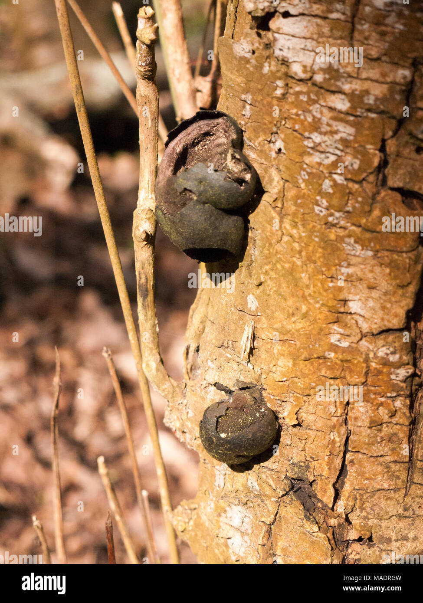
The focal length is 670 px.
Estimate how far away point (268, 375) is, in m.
0.29
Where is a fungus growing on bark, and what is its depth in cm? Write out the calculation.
Position in the image: (205, 187)
Edge pixels: (203, 260), (206, 111)
Size in the image = √((206 - 203)² + (260 - 111)²) = 149 px
Actual size ≈ 6.3 cm
Distance = focal length × actual size / size in the image = 670 × 6.3 / 149 = 28.3 cm
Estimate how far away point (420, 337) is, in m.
0.28
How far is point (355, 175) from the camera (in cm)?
26.2
